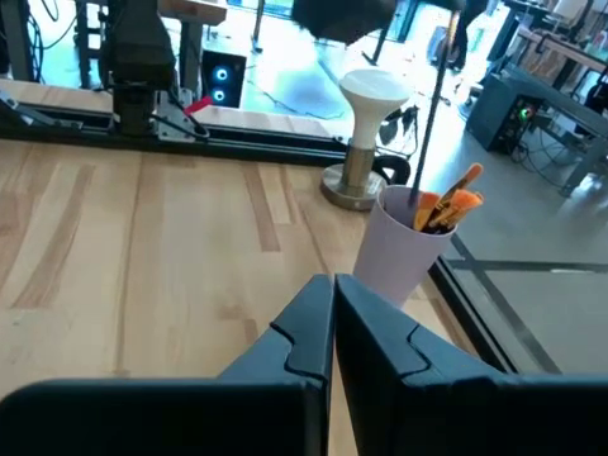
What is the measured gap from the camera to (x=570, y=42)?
3155 mm

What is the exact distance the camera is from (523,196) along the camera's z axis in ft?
9.291

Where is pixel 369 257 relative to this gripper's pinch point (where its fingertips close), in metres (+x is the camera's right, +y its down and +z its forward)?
(0.051, 0.010, 0.277)

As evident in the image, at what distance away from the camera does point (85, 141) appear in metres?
0.553

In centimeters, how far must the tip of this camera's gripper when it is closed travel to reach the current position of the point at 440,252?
28.3

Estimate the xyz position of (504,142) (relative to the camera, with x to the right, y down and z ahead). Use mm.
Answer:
(1640, -699, 3344)

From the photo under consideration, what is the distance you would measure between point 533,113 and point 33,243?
3639 millimetres

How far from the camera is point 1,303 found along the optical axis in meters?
0.345

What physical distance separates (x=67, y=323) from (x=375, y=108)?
1.309ft

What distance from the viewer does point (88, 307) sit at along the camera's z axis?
0.363 metres

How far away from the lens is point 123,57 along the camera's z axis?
0.502m

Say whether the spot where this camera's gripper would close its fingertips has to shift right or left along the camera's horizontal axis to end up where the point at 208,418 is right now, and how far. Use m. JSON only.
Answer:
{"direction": "left", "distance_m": 0.018}

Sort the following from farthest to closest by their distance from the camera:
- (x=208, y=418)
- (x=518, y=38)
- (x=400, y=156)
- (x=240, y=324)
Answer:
(x=518, y=38) > (x=400, y=156) > (x=240, y=324) > (x=208, y=418)

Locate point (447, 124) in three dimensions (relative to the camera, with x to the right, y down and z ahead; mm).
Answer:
(1284, -923, 3664)

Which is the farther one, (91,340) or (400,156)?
(400,156)

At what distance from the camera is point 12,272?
371 mm

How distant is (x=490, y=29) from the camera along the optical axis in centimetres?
425.6

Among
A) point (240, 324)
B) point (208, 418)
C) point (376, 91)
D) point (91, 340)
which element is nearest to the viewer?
point (208, 418)

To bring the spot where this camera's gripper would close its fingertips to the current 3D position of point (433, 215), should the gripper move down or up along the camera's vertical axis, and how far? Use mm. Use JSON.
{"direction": "up", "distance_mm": 28}

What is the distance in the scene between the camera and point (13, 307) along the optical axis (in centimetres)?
34.5

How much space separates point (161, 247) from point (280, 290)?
13.6 centimetres

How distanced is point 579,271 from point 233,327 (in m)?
2.420

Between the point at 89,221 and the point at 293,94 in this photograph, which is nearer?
the point at 89,221

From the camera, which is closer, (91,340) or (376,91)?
(91,340)

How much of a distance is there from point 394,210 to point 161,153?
1.181 ft

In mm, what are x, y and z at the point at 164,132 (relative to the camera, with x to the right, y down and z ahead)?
(-202, -138, 591)

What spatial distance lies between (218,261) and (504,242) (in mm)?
2209
